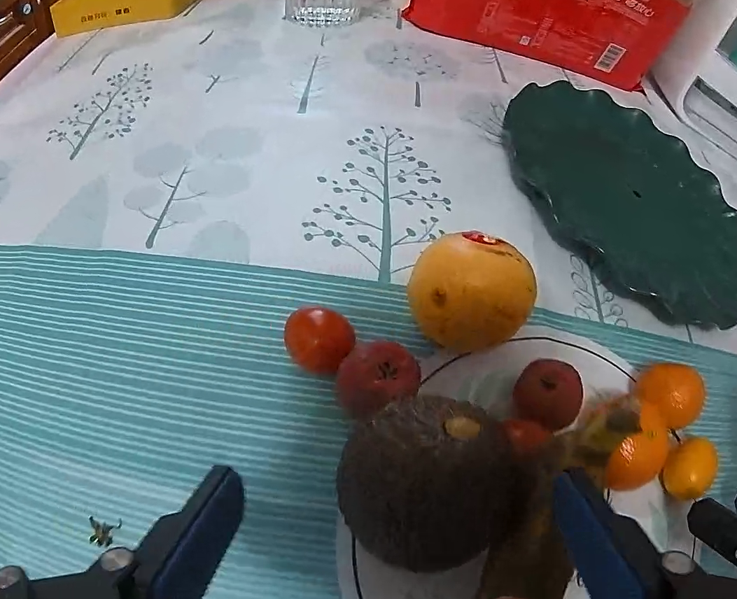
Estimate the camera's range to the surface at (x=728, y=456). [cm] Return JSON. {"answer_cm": 19.0}
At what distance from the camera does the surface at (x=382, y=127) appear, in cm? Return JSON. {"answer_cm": 28.3}
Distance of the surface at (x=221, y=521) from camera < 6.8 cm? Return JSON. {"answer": false}
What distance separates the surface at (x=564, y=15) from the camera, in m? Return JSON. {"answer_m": 0.333}
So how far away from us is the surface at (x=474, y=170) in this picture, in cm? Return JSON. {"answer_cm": 27.3}
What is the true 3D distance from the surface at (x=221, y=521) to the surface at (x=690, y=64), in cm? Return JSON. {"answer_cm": 59.9}
